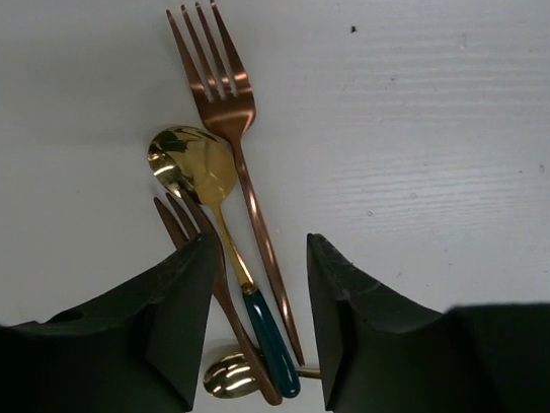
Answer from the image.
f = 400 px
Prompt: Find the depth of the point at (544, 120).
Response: approximately 18.8cm

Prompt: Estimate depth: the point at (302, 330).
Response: approximately 24.5cm

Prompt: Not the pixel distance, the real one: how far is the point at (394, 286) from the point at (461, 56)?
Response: approximately 12.8cm

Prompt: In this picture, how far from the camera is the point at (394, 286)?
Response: approximately 23.1cm

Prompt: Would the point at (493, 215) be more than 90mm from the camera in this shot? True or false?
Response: true

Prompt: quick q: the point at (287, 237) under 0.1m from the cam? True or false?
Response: false

